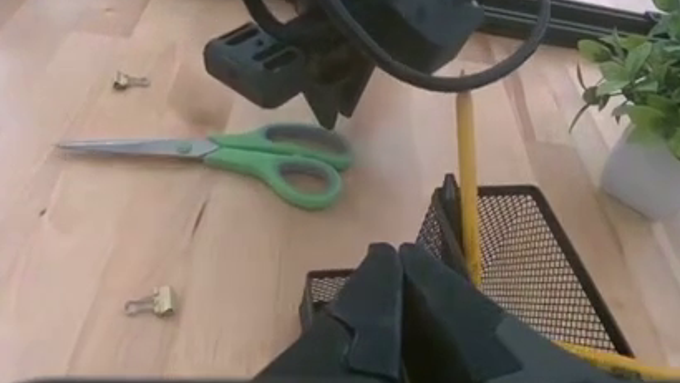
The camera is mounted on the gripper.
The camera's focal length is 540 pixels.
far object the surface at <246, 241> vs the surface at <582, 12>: the surface at <582, 12>
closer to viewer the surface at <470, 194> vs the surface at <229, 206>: the surface at <470, 194>
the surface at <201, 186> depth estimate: 345 mm
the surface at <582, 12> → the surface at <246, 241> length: 469 mm
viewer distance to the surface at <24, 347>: 258 mm
